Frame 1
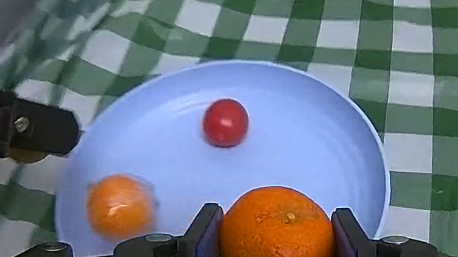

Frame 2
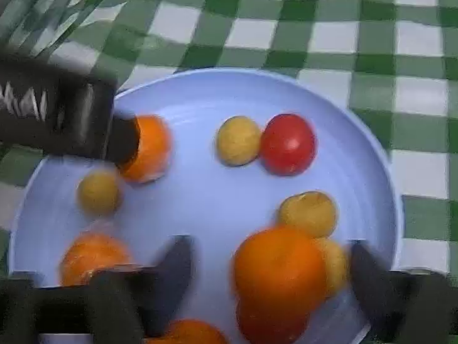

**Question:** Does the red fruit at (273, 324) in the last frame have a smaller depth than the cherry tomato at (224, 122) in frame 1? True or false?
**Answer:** true

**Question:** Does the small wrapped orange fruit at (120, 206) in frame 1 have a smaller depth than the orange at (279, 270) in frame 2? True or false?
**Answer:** false

